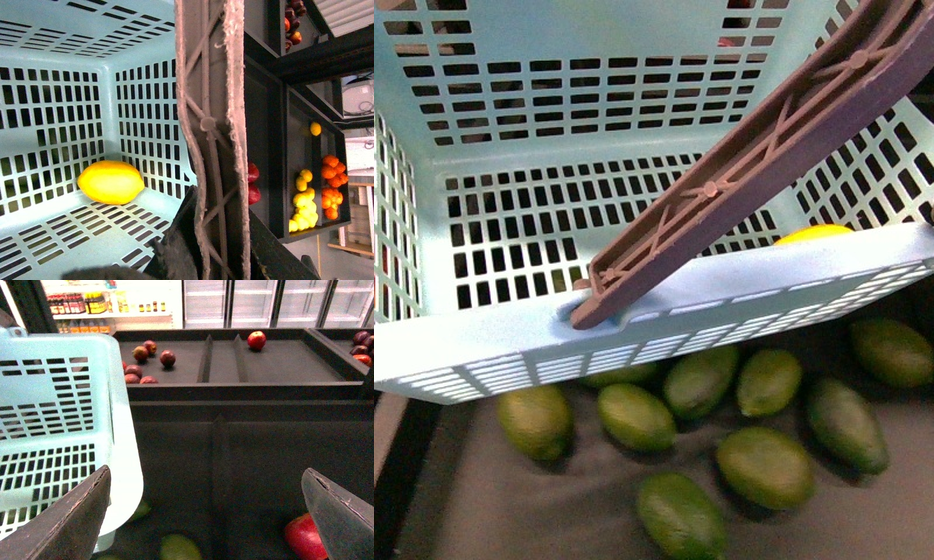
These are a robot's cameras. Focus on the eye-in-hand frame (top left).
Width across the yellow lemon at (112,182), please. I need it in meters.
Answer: 0.060 meters, roughly.
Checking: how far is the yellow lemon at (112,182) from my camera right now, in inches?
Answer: Roughly 12.1 inches.
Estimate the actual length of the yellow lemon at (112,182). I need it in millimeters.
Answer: 90 millimeters.
